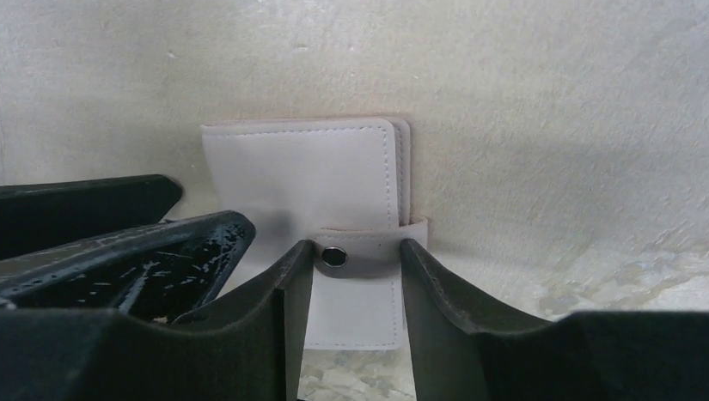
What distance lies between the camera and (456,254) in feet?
0.522

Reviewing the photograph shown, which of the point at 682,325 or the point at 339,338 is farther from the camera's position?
the point at 339,338

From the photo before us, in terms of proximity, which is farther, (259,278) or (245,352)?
(259,278)

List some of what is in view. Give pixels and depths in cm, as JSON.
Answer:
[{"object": "snap strap", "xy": [368, 251], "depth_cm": 15.4}]

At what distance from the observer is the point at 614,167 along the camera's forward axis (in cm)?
13.3

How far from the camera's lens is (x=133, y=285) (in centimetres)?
10.0

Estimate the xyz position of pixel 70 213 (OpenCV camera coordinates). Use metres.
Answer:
(-0.104, 0.005, 0.137)

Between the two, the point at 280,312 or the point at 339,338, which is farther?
the point at 339,338

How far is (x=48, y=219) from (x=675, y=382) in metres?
0.169

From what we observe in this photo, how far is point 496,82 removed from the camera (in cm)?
12.8

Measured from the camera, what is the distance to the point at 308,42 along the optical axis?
0.133 metres

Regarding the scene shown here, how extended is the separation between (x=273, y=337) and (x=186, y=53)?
0.114 meters

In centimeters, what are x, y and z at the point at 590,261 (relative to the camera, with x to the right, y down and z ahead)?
(9.7, 2.5, 15.0)

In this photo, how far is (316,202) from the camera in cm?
15.1

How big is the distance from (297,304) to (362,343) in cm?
8.3

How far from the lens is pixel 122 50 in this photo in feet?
0.476

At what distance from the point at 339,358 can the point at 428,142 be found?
0.414ft

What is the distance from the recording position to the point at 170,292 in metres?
0.109
